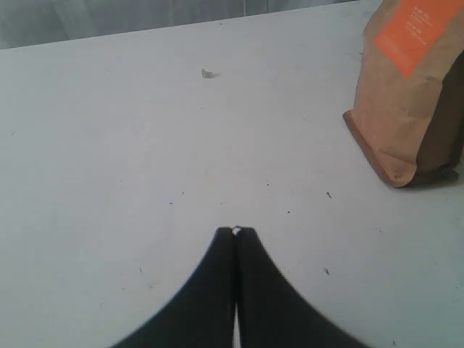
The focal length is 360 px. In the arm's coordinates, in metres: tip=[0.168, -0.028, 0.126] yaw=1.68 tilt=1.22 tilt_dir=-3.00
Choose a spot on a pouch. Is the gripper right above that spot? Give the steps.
Pouch: pixel (410, 87)
Where the gripper would land: below the image
Offset right in the image ≈ 0.131 m
Offset up in the image ≈ 0.172 m
Image right, in the arm's axes = (cos(yaw), sin(yaw)) = (cos(1.68), sin(1.68)) = (-0.109, 0.994)
Image up, in the arm's axes = (-sin(yaw), cos(yaw)) = (-0.994, -0.109)
Move = offset right × image right + offset up × image up = 0.131 × (-0.109, 0.994) + 0.172 × (-0.994, -0.109) = (-0.185, 0.111) m
New position = tip + move = (0.168, -0.028) + (-0.185, 0.111) = (-0.017, 0.083) m
Distance to move = √((-0.185)² + 0.111²) = 0.216 m
Lined up (within 0.02 m)? 0.216 ≥ 0.02, so no
